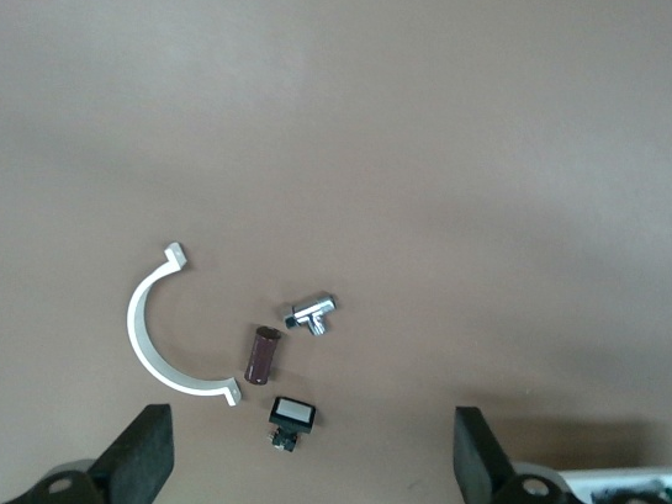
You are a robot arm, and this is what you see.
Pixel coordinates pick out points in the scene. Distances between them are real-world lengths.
How far does point x=372, y=268 sit from point x=35, y=503? Reply in plain English. Answer: The Euclidean distance from point x=35, y=503 to point x=372, y=268 measures 17.4 inches.
Tell me the distance between point x=520, y=454 and point x=190, y=78. Reply in plain English. Answer: The actual distance between point x=520, y=454 and point x=190, y=78 is close to 22.5 inches.
depth of point x=520, y=454
Reply in plain English. Answer: Measured from the camera, point x=520, y=454 is 22.5 inches away.
If you stretched a string from point x=396, y=111 straight to point x=279, y=270, how long would it be? Reply in plain English. Answer: The real-world distance between point x=396, y=111 and point x=279, y=270 is approximately 8.4 inches.
What's the extra depth of point x=279, y=270 beyond point x=101, y=495? Reply in plain English. Answer: The difference in camera distance, point x=279, y=270 minus point x=101, y=495, is 16.9 inches.
How far away from the viewer does point x=35, y=503 sit? Reply in plain English. Answer: Point x=35, y=503 is at a depth of 3.9 inches.
